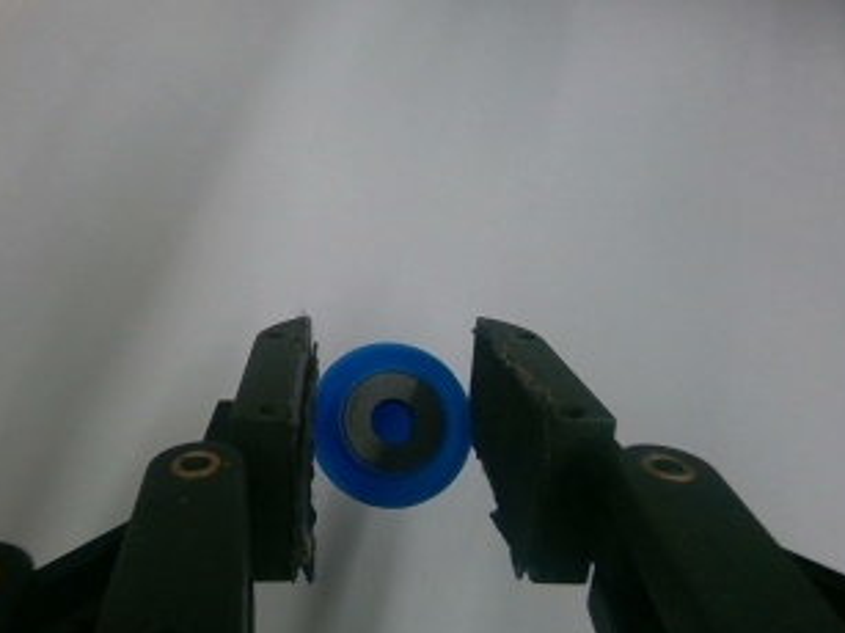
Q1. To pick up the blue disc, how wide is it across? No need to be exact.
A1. 2cm.

